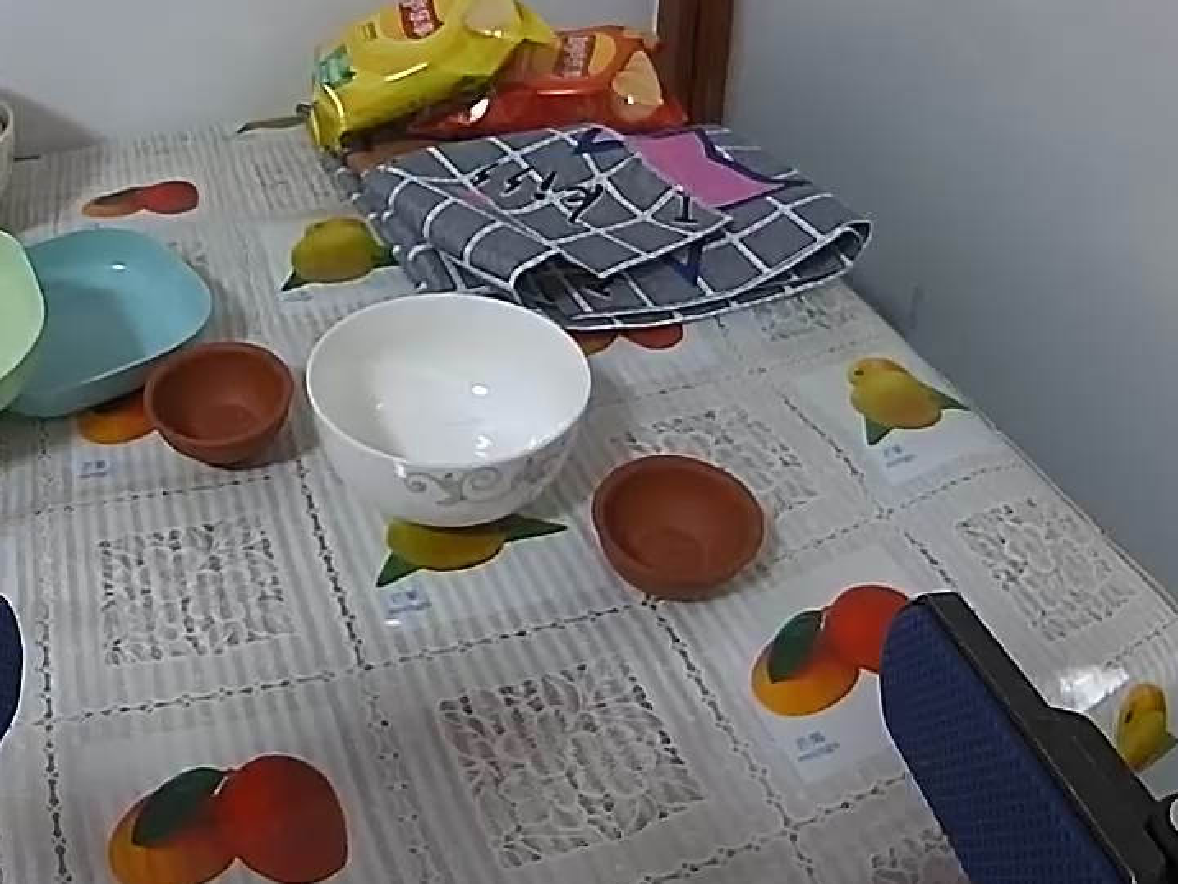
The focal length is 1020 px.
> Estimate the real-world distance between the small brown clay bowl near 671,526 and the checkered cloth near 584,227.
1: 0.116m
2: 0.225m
2
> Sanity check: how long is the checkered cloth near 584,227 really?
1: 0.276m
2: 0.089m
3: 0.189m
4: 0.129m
1
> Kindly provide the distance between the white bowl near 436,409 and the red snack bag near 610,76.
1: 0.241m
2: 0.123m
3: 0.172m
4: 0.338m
4
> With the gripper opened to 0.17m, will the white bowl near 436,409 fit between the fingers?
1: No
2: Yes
2
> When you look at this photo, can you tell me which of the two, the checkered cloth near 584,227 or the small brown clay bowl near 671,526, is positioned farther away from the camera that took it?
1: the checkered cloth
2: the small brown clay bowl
1
